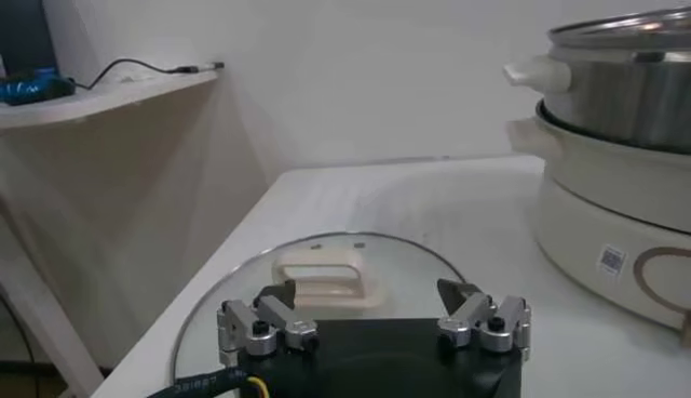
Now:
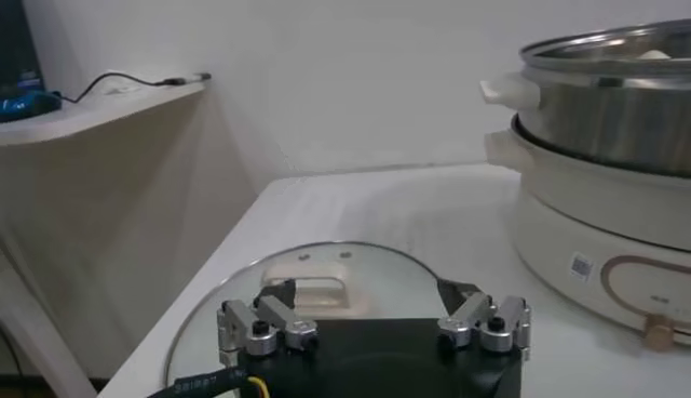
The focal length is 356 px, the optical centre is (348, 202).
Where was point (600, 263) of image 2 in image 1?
[634, 256]
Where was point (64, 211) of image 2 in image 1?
[76, 200]
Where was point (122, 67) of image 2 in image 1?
[135, 55]
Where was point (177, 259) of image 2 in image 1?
[187, 250]
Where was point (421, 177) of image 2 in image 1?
[436, 171]
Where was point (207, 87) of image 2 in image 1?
[220, 75]
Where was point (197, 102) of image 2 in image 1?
[209, 90]
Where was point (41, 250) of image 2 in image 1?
[54, 239]
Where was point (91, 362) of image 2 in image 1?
[100, 351]
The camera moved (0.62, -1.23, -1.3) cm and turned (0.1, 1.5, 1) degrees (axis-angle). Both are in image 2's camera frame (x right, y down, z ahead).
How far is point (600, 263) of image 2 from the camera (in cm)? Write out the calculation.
In image 1: (634, 256)
Lens distortion: small
With the camera's turn undone = (634, 256) rotated by (-0.1, -1.5, -1) degrees = (620, 251)
Shift in x = 620 - 600 = 20 px
Pixels from centre = 620 - 348 = 272 px
Depth = (focal length · move right - pixels from centre · move ahead) / shift = (356 · 0.62 - 272 · (-1.3)) / 20 = (220.72 - (-353.6)) / 20 = 574.32 / 20 = 28.7 cm
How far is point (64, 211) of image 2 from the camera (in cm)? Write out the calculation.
In image 1: (76, 200)
Lens distortion: small
With the camera's turn undone = (76, 200) rotated by (-0.1, -1.5, -1) degrees = (61, 206)
Shift in y = 206 - 211 = -5 px, too small to triangulate
Estimated depth ≈ 84.5 cm
